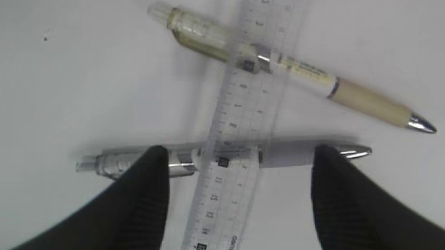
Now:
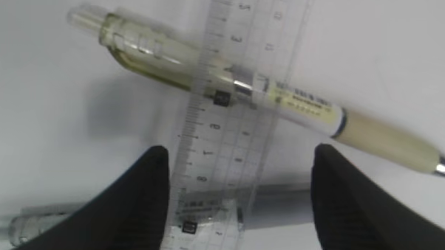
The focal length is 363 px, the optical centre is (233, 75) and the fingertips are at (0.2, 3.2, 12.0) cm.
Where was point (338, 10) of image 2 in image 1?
[331, 5]
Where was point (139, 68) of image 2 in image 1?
[192, 45]
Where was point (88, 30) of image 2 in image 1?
[160, 19]
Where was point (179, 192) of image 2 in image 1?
[217, 134]
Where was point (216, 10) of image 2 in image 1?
[246, 4]
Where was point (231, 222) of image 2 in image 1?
[254, 159]
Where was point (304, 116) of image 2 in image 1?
[307, 80]
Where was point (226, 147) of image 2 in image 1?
[251, 101]
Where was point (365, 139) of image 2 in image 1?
[352, 99]
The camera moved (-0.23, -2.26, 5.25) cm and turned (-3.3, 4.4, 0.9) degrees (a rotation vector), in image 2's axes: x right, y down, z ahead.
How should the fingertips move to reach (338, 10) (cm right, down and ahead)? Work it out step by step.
In image 1: (331, 5)
Lens distortion: small
Without the rotation = (331, 5) rotated by (3.3, -4.4, -0.9) degrees = (301, -17)
Parallax in x = 301 − 338 = -37 px
Pixels from centre = 301 − 233 = 68 px
Depth = (focal length × move right − pixels from centre × move ahead) / parallax = (363 × (-0.23) − 68 × 5.25) / (-37) = (-83.49 − 357) / (-37) = -440.49 / (-37) = 11.9 cm
Right of the camera = (x − centre x) × depth / focal length = (338 − 233) × 11.9 / 363 = 3.4 cm
Down from the camera = (y − centre y) × depth / focal length = (10 − 75) × 11.9 / 363 = -2.1 cm
From the fingertips = (right, down, depth) − fingertips = (3.4, -2.1, 11.9) − (0.2, 3.2, 12.0) = (3.2, -5.3, -0.1) cm
If I closed now, would that point be between the fingertips? no
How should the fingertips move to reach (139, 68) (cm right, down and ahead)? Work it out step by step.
In image 1: (192, 45)
Lens distortion: small
Without the rotation = (192, 45) rotated by (3.3, -4.4, -0.9) degrees = (162, 24)
Parallax in y = 24 − 68 = -44 px
Pixels from centre = 24 − 75 = -51 px
Depth = (focal length × move down − pixels from centre × move ahead) / parallax = (363 × (-2.26) − (-51) × 5.25) / (-44) = (-820.38 − (-267.75)) / (-44) = -552.63 / (-44) = 12.6 cm
Right of the camera = (x − centre x) × depth / focal length = (139 − 233) × 12.6 / 363 = -3.3 cm
Down from the camera = (y − centre y) × depth / focal length = (68 − 75) × 12.6 / 363 = -0.2 cm
From the fingertips = (right, down, depth) − fingertips = (-3.3, -0.2, 12.6) − (0.2, 3.2, 12.0) = (-3.5, -3.4, 0.6) cm
If I closed now, would that point be between the fingertips? no
